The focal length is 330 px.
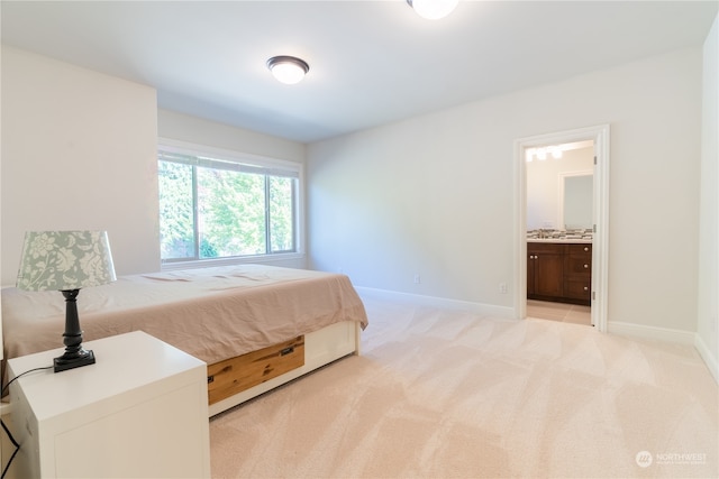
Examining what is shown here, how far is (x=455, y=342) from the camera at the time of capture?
2.95 metres

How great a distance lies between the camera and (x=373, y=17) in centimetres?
224

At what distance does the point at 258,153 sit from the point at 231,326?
364 cm

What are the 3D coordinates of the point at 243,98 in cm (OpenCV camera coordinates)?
(-127, -155, 358)

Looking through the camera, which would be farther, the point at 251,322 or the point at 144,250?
the point at 144,250

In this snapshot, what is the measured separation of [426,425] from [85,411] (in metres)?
1.49

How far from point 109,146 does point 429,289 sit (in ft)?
12.5

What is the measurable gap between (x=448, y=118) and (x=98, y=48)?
3.48 meters

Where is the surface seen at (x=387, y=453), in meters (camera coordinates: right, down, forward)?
(0.13, 1.01, 1.54)

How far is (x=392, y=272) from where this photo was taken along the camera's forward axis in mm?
4676

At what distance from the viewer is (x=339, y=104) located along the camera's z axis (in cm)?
383

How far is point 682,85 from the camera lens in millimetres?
2736

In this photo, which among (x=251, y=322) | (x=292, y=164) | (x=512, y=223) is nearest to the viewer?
(x=251, y=322)

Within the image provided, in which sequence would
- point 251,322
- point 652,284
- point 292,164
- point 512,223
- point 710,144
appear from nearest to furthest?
1. point 251,322
2. point 710,144
3. point 652,284
4. point 512,223
5. point 292,164

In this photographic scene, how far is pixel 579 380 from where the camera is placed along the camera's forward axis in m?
2.19

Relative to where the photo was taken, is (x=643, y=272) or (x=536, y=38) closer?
(x=536, y=38)

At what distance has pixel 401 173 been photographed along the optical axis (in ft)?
14.8

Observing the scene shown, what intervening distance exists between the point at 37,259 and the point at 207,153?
3652mm

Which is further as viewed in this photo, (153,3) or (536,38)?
(536,38)

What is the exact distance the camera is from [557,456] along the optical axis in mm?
1509

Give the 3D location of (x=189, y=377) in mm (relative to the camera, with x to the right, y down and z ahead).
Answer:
(-575, 467, 1104)

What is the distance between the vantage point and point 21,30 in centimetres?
238

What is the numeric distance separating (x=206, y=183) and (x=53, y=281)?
3675 millimetres
